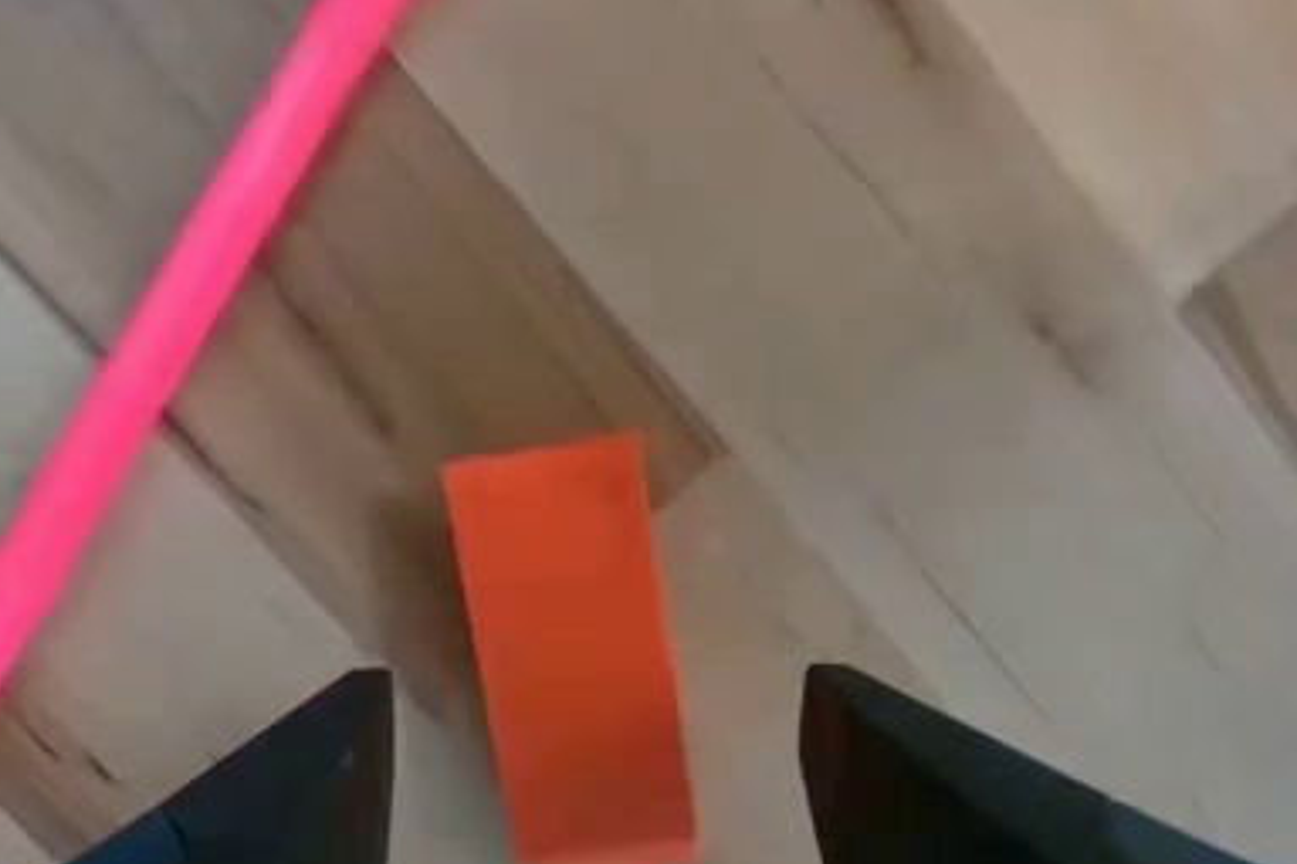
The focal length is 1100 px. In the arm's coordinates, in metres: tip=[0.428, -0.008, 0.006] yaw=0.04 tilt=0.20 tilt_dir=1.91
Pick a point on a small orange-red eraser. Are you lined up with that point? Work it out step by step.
Small orange-red eraser: pixel (570, 659)
Going straight down, the gripper lands at: (613, 689)
Error right in the picture ≈ -0.005 m
Error up in the picture ≈ 0.003 m
Picture right, in the arm's axes = (cos(yaw), sin(yaw)) = (cos(0.04), sin(0.04)) = (0.999, 0.040)
Picture up, in the arm's axes = (-sin(yaw), cos(yaw)) = (-0.040, 0.999)
Move = error right * picture right + error up * picture up = -0.005 * (0.999, 0.040) + 0.003 * (-0.040, 0.999) = (-0.005, 0.003) m
Goal = tip + move = (0.428, -0.008) + (-0.005, 0.003) = (0.423, -0.005) m
Distance to move = sqrt((-0.005)^2 + 0.003^2) = 0.006 m
Lined up (within 0.02 m)? 0.006 < 0.02, so yes
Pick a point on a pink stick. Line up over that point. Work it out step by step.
Pink stick: pixel (137, 354)
Going straight down, the gripper lands at: (613, 689)
Error right in the picture ≈ -0.050 m
Error up in the picture ≈ 0.035 m
Picture right, in the arm's axes = (cos(yaw), sin(yaw)) = (cos(0.04), sin(0.04)) = (0.999, 0.040)
Picture up, in the arm's axes = (-sin(yaw), cos(yaw)) = (-0.040, 0.999)
Move = error right * picture right + error up * picture up = -0.050 * (0.999, 0.040) + 0.035 * (-0.040, 0.999) = (-0.051, 0.033) m
Goal = tip + move = (0.428, -0.008) + (-0.051, 0.033) = (0.377, 0.025) m
Distance to move = sqrt((-0.051)^2 + 0.033^2) = 0.061 m
Lined up already (within 0.02 m)? 0.061 >= 0.02, so no
